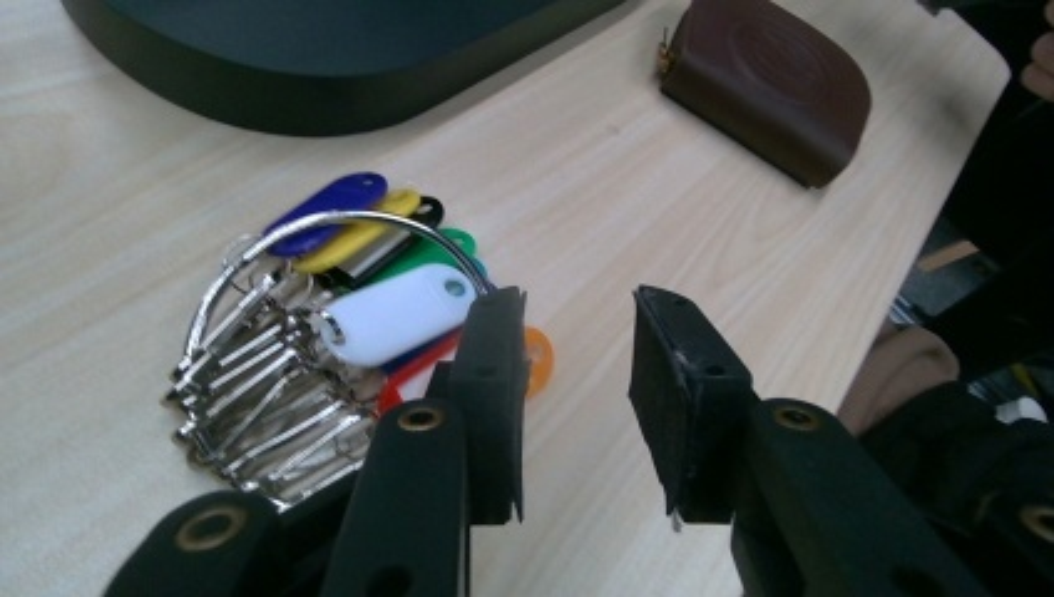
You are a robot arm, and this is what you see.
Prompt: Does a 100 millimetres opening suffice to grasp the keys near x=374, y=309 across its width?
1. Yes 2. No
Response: 1

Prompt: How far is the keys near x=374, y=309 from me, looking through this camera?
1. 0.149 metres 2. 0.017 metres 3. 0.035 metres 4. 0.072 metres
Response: 1

